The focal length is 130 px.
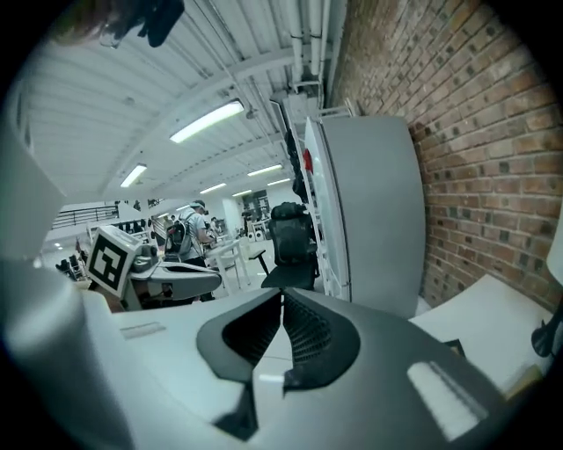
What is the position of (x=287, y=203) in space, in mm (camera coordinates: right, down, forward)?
(52, -240, 1598)

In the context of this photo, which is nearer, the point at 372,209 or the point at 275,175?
the point at 372,209

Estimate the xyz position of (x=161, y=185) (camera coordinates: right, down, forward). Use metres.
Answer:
(-4.039, -1.273, 3.421)

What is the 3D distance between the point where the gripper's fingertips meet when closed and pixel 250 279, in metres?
2.478

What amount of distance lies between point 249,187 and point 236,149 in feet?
3.921

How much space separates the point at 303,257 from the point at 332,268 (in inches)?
28.20

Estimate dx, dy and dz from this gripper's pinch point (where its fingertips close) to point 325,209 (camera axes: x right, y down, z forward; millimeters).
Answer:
(239, -127, 591)

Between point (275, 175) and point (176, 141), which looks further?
point (275, 175)

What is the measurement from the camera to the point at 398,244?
555 millimetres

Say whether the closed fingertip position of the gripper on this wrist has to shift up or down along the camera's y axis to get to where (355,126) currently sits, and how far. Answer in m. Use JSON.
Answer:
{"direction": "up", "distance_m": 0.511}

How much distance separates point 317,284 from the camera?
172.8 centimetres

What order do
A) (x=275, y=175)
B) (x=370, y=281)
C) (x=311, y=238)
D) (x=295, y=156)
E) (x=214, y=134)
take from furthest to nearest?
(x=275, y=175), (x=214, y=134), (x=311, y=238), (x=295, y=156), (x=370, y=281)

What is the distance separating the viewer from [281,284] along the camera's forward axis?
1.160 metres

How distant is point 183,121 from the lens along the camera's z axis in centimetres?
154.3

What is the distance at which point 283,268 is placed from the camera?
147.9 centimetres

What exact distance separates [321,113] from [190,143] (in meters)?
2.717

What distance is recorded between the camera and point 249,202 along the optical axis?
404.3 cm

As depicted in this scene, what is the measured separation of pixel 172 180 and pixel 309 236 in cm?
448.5

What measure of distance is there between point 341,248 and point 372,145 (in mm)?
514

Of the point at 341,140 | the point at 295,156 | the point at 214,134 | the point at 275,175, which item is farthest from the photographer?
the point at 275,175

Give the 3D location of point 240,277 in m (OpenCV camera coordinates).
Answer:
(-0.835, 1.068, 2.451)

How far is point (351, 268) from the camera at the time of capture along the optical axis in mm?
609

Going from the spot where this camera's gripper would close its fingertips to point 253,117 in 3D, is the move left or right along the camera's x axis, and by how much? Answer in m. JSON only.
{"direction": "left", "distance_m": 0.407}

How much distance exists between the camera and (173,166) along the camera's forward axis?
2833 millimetres

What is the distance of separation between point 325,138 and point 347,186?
0.245 metres

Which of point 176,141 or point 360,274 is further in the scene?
point 176,141

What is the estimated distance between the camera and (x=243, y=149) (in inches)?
117.72
